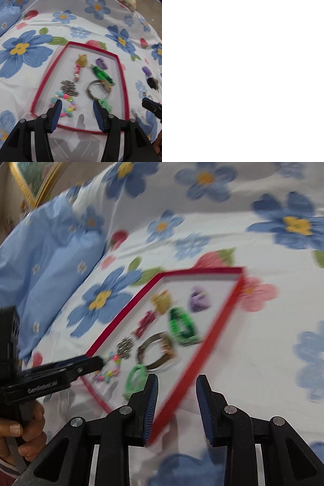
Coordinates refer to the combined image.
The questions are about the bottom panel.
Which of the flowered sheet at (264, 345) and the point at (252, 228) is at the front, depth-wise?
Looks like the flowered sheet at (264, 345).
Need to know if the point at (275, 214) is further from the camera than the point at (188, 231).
Nope.
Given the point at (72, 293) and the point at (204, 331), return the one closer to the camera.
That's the point at (204, 331).
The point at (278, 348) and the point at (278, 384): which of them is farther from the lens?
The farther one is the point at (278, 348).
